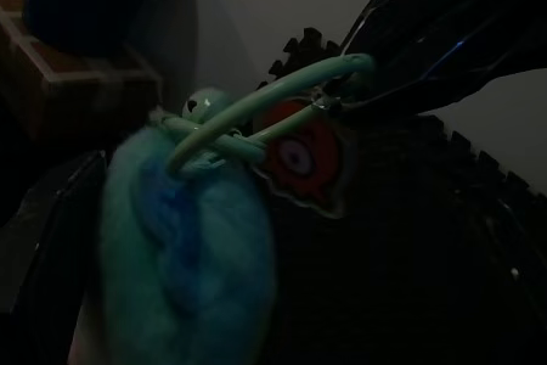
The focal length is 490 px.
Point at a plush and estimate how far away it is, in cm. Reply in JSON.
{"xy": [187, 274], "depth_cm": 8.8}
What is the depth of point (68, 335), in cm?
8.0
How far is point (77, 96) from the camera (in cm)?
95.9
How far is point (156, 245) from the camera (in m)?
0.089
